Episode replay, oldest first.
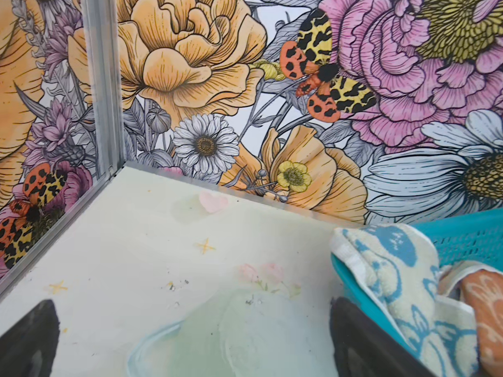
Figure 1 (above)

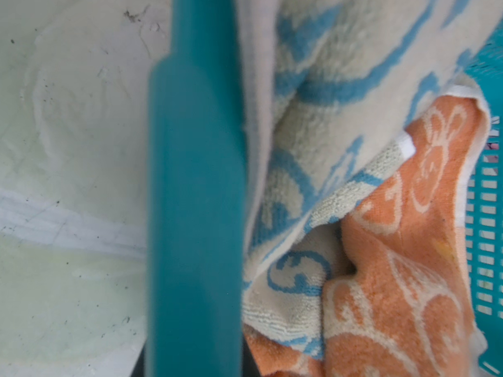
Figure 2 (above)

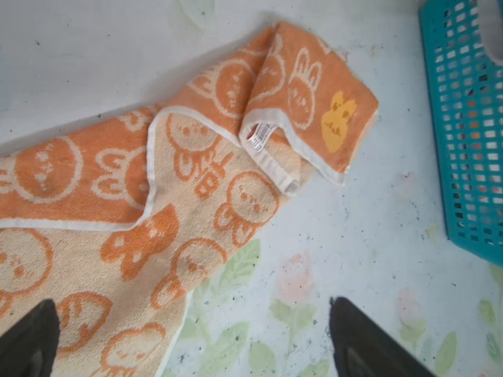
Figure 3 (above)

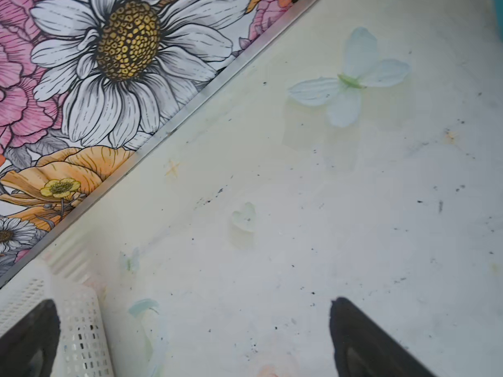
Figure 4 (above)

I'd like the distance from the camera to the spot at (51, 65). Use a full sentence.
The camera is separated from the spot at (51, 65) by 0.280 metres.
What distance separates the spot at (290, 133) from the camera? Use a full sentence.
From where the picture was taken, the spot at (290, 133) is about 0.343 metres away.
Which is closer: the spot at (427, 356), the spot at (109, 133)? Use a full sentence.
Between the spot at (427, 356) and the spot at (109, 133), the one that comes first in depth is the spot at (427, 356).
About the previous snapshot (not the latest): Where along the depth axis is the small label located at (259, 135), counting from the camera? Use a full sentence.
By my estimate, the small label located at (259, 135) is 0.252 metres from the camera.
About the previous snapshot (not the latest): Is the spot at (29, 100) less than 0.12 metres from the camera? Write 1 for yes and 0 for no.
0
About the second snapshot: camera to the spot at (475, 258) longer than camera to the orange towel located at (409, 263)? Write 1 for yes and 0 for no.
1
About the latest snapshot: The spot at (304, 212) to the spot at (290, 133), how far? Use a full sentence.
The 3D distance between the spot at (304, 212) and the spot at (290, 133) comes to 0.088 metres.
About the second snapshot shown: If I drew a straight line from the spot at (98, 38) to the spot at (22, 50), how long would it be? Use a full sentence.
A straight line from the spot at (98, 38) to the spot at (22, 50) would be 0.036 metres long.
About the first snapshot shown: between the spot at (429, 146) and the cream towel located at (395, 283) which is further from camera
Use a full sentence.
Of the spot at (429, 146) and the cream towel located at (395, 283), the one with the larger depth is the spot at (429, 146).
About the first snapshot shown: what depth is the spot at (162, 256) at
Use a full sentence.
The estimated depth of the spot at (162, 256) from the camera is 0.377 metres.
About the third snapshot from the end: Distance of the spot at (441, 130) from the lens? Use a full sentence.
The camera is separated from the spot at (441, 130) by 0.184 metres.
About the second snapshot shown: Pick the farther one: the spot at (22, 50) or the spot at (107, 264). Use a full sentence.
From the camera's viewpoint, the farther of the spot at (22, 50) and the spot at (107, 264) is the spot at (107, 264).
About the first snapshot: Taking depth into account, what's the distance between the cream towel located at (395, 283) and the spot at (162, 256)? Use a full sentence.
The Euclidean distance from the cream towel located at (395, 283) to the spot at (162, 256) measures 0.265 metres.
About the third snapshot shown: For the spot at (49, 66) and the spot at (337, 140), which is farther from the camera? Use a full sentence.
Of the spot at (49, 66) and the spot at (337, 140), the one sitting further away is the spot at (337, 140).
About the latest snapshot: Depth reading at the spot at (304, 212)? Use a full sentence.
By my estimate, the spot at (304, 212) is 0.320 metres from the camera.
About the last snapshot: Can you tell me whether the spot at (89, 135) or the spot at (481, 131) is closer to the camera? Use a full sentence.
Checking the spot at (89, 135) against the spot at (481, 131), the one with less depth is the spot at (481, 131).
